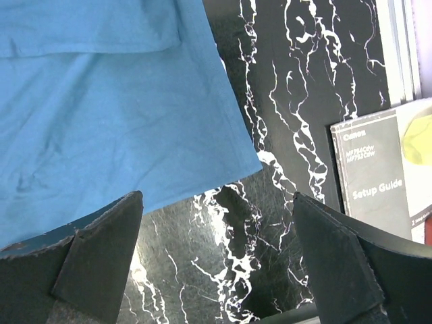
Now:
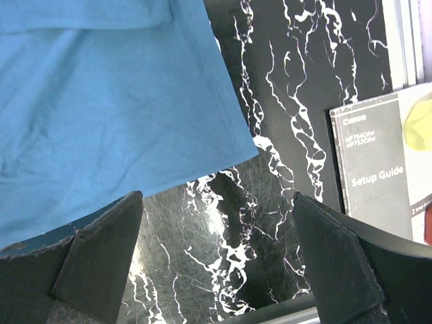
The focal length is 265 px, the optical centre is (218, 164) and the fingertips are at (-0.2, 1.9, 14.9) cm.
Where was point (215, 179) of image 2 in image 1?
[220, 193]
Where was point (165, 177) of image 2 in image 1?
[173, 190]
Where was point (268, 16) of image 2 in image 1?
[271, 38]
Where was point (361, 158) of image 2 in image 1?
[361, 172]
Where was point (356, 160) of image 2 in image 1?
[357, 174]
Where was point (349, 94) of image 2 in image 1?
[349, 111]
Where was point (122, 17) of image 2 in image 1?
[134, 42]
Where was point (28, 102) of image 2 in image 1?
[45, 121]
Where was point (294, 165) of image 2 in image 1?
[297, 178]
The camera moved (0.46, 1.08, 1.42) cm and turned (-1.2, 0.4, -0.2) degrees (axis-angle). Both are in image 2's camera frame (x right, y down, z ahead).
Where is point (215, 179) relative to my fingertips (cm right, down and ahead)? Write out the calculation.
In image 1: (220, 193)
Lens distortion: small
With the camera's turn undone = (220, 193) rotated by (1.2, -0.4, 0.2) degrees = (218, 187)
Disparity in y = 187 - 179 = 8 px, too small to triangulate
Depth: about 33.2 cm
Right of the camera = (x - centre x) * depth / focal length = (215 - 218) * 33.2 / 265 = -0.4 cm
Down from the camera = (y - centre y) * depth / focal length = (179 - 164) * 33.2 / 265 = 1.9 cm
Offset = (right, down, depth) - fingertips = (-0.4, 1.9, 33.2) - (-0.2, 1.9, 14.9) = (-0.2, 0.0, 18.3) cm
Is that point where the fingertips would close? no
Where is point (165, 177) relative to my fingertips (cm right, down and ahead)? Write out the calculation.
In image 1: (173, 190)
Lens distortion: small
With the camera's turn undone = (173, 190) rotated by (1.2, -0.4, 0.2) degrees = (171, 184)
Disparity in y = 184 - 177 = 7 px, too small to triangulate
Depth: about 32.5 cm
Right of the camera = (x - centre x) * depth / focal length = (165 - 218) * 32.5 / 265 = -6.5 cm
Down from the camera = (y - centre y) * depth / focal length = (177 - 164) * 32.5 / 265 = 1.6 cm
Offset = (right, down, depth) - fingertips = (-6.5, 1.6, 32.5) - (-0.2, 1.9, 14.9) = (-6.3, -0.3, 17.6) cm
Is that point where the fingertips would close? no
